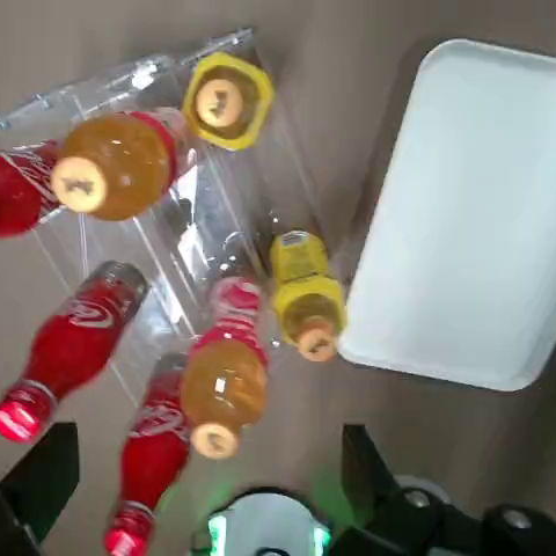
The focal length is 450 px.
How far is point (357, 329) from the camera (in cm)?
57.2
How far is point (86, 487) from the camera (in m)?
0.717
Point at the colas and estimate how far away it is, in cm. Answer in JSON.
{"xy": [61, 353], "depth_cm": 28.3}
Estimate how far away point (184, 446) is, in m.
0.340
